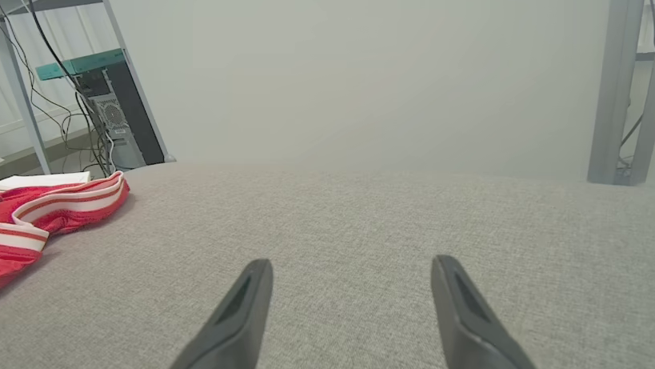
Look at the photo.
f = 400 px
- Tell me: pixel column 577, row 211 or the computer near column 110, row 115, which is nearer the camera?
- Pixel column 577, row 211.
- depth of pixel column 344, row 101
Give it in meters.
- About 0.642 meters.
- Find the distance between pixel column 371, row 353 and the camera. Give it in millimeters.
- About 159 millimeters.
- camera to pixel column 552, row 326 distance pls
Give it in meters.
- About 0.149 meters.
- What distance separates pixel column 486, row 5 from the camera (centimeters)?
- About 48.4 centimeters.
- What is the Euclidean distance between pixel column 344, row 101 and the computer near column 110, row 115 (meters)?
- About 0.862 meters.
